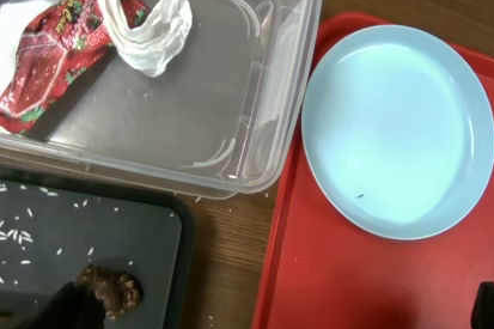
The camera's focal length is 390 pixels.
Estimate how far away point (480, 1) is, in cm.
39.5
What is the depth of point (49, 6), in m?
0.286
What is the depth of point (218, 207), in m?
0.307
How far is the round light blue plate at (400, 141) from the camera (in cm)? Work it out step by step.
Real size ≈ 18.6 cm
Edge pixels: (350, 35), (447, 228)
Apparent size = √((447 - 350)² + (228 - 35)²) = 216 px
Distance = focal length × real size / apparent size = 390 × 18.6 / 216 = 33.6 cm
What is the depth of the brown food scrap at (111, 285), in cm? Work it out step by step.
Real size ≈ 4.1 cm
Edge pixels: (94, 266), (131, 309)
Apparent size = √((131 - 94)² + (309 - 266)²) = 57 px
Distance = focal length × real size / apparent size = 390 × 4.1 / 57 = 28.1 cm
